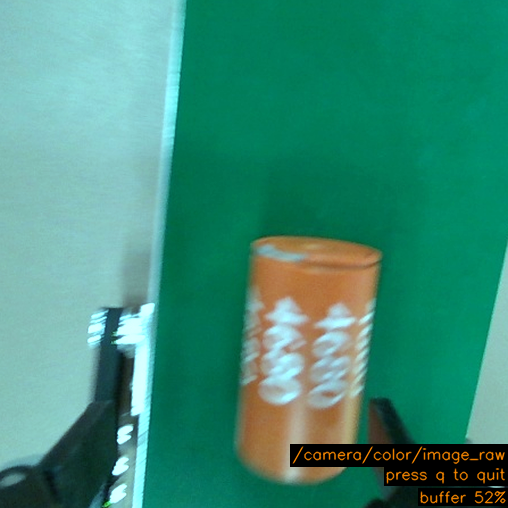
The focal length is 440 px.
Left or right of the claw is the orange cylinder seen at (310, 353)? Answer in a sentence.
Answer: Pretty sure it's right.
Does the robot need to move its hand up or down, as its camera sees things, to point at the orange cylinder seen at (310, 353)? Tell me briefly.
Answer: Up, as the camera sees it.
